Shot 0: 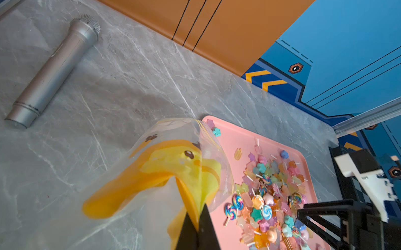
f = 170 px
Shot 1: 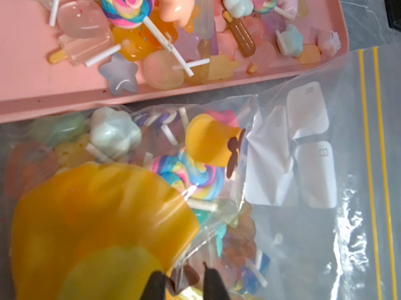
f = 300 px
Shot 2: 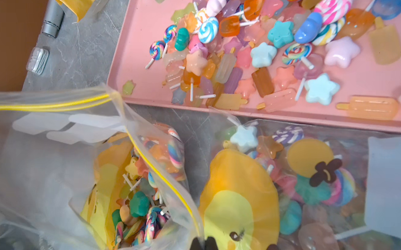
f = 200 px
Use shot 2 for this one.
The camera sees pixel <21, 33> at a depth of 568 mm.
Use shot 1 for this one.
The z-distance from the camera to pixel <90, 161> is 120 mm.
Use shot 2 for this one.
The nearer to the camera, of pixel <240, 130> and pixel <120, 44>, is pixel <240, 130>.
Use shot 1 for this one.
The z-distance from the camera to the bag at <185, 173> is 129 mm.
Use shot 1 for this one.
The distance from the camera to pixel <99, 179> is 111 mm.
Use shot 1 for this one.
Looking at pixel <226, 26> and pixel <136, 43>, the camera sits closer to pixel <136, 43>.
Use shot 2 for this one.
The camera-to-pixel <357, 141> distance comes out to 138 mm.
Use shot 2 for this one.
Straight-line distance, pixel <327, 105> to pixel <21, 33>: 743 mm.
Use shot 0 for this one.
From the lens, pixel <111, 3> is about 443 mm away.
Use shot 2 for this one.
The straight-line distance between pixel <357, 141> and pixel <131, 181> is 209 mm.
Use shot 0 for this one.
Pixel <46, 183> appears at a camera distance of 233 mm.
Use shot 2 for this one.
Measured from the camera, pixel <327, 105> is 165 mm away.
